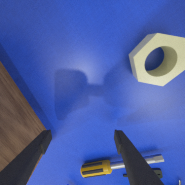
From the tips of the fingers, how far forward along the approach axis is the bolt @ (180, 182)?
About 0.8 centimeters.
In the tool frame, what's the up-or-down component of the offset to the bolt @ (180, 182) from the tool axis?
Down by 9.5 centimeters.
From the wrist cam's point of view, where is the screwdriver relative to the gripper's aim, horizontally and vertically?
Right by 3.2 centimeters; down by 6.4 centimeters.
